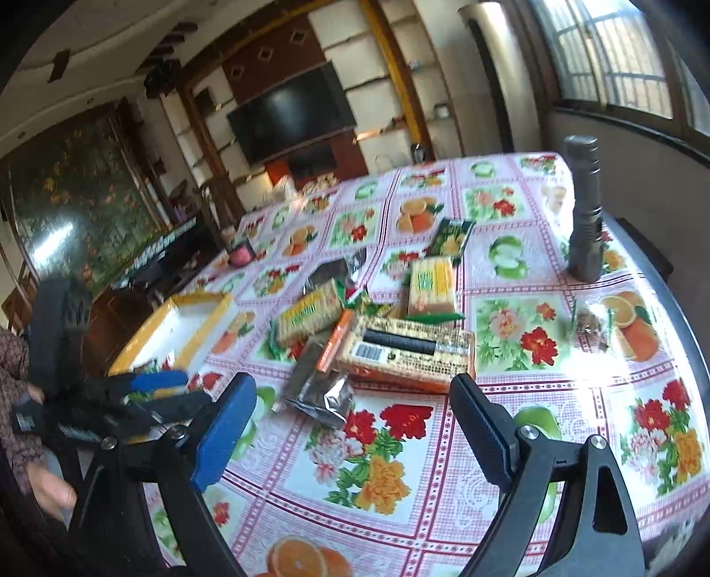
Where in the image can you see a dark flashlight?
(585,209)

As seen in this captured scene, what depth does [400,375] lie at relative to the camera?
0.641 feet

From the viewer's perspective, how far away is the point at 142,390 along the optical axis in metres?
0.181

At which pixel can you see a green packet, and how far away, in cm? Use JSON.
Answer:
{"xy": [451, 238], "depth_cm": 34.5}

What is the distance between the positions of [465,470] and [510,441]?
10.9 cm

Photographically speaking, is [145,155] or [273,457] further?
[145,155]

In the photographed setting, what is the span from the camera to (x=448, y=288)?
0.266 m

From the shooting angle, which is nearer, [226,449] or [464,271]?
[226,449]

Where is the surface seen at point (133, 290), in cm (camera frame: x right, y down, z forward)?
(-141.4, -6.2, 136.4)

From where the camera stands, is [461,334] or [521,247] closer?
[461,334]

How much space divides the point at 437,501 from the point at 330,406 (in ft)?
0.357

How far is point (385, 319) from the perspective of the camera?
0.237 metres

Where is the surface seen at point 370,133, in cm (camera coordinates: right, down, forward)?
(16.9, -147.4, 209.9)

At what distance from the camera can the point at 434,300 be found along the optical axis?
258 millimetres

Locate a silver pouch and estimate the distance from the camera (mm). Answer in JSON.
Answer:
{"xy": [317, 391], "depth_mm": 213}

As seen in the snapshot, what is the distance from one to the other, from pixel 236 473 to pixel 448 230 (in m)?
0.381

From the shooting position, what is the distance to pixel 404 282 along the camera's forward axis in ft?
1.079

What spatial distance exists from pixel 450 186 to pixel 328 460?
0.448 meters

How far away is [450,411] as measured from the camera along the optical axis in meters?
0.184

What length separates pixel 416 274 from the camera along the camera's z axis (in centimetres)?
30.1

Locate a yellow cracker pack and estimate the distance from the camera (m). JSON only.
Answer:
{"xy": [309, 313], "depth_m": 0.293}

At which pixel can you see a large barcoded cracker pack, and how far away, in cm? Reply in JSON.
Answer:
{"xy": [411, 353], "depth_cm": 20.6}
